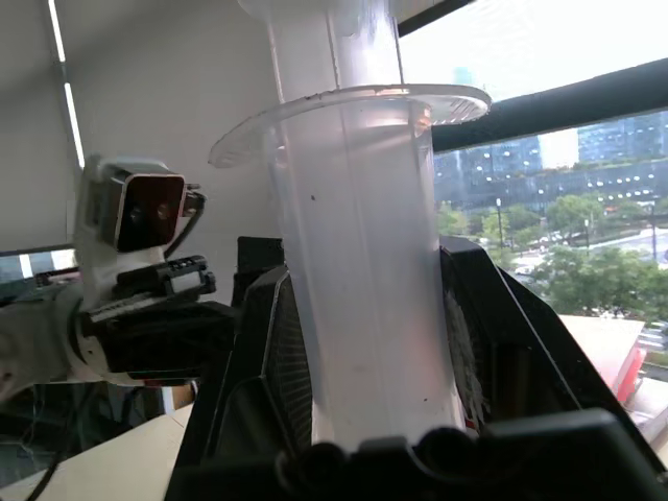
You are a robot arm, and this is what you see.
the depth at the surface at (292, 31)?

Around 3.2 in.

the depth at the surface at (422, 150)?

Around 3.2 in.

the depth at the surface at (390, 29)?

Around 3.4 in.

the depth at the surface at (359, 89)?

Around 2.9 in.

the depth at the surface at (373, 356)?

Around 3.4 in.

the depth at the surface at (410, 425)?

Around 3.5 in.

